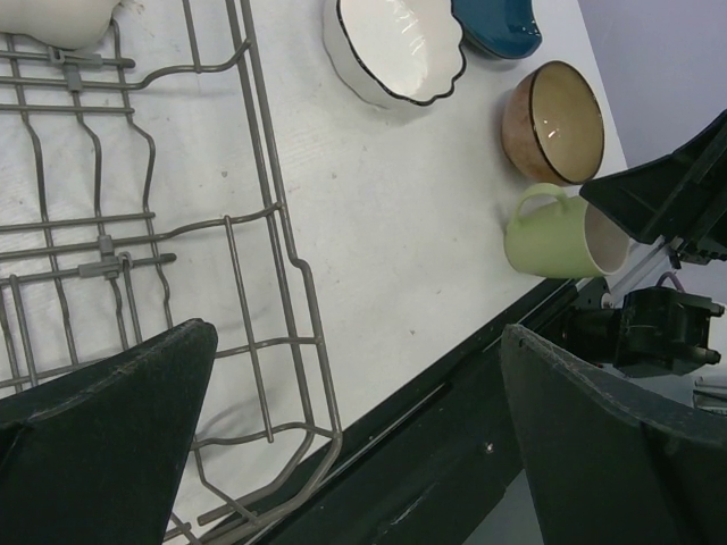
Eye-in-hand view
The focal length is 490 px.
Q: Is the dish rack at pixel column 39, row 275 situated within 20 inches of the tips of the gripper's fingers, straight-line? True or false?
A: True.
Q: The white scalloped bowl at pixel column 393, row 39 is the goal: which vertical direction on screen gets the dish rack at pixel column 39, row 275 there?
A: Up.
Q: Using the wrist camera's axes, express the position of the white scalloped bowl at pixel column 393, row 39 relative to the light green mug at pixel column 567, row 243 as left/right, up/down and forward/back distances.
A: Left by 6.4 inches; up by 7.5 inches; back by 0.3 inches.
